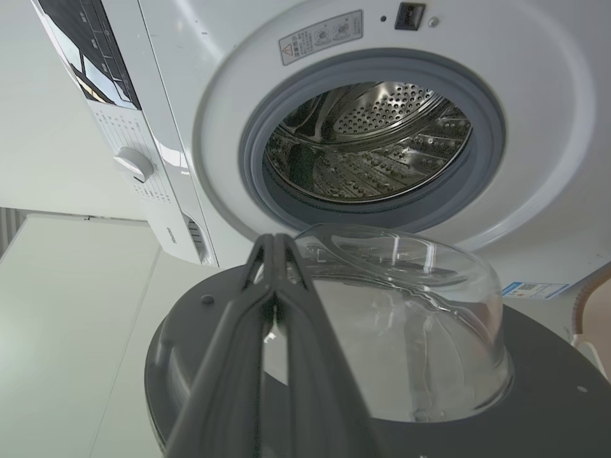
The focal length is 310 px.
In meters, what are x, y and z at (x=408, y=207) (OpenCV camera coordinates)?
(0.178, -0.038, 0.573)

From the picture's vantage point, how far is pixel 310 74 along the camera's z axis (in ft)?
1.112

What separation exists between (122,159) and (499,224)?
1.900 feet

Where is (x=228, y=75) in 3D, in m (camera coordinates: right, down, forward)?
(-0.084, -0.169, 0.336)

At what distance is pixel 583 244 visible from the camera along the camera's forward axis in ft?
1.753

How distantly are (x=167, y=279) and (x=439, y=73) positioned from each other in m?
1.444

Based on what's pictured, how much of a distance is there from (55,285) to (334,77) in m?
1.759

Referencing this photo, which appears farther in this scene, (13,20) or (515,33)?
(13,20)

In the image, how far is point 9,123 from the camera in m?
1.171

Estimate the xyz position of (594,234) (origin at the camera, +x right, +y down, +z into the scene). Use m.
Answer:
(0.437, 0.008, 0.511)

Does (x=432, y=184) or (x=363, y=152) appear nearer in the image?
(x=432, y=184)

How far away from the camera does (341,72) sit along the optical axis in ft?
1.100

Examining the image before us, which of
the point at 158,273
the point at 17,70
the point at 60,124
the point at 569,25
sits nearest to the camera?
the point at 569,25

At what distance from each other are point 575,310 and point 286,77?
1.733 ft

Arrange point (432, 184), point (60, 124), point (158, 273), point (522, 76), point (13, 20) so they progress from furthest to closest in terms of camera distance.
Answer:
point (158, 273) → point (60, 124) → point (13, 20) → point (432, 184) → point (522, 76)

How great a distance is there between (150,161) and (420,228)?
0.443m

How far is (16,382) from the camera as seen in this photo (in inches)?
45.99

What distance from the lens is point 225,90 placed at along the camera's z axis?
0.351 meters

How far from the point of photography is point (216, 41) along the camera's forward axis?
0.969 ft

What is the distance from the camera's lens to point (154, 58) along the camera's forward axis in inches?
12.29

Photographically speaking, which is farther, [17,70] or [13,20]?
[17,70]

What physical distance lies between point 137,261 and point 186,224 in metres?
1.175

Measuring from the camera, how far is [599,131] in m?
0.362
